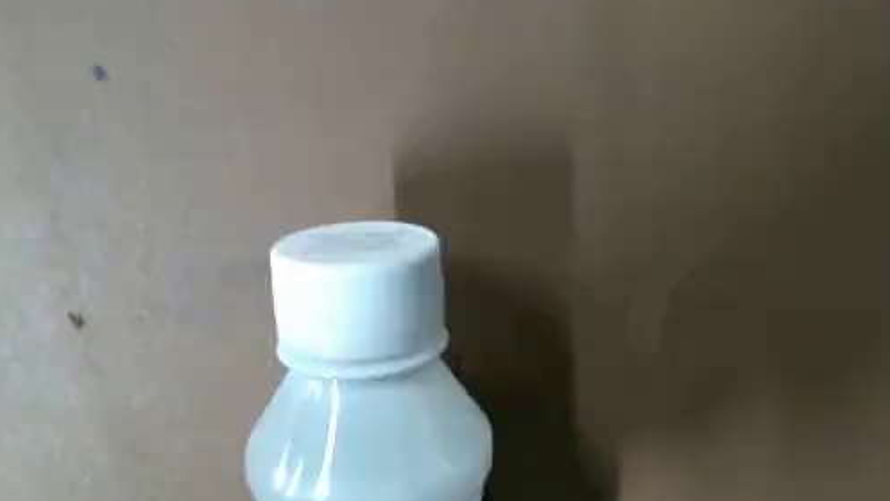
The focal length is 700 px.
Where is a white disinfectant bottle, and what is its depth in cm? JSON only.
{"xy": [369, 446], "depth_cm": 10.7}
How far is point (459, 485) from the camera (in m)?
0.110
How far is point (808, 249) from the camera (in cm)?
13.5
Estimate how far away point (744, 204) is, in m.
0.133
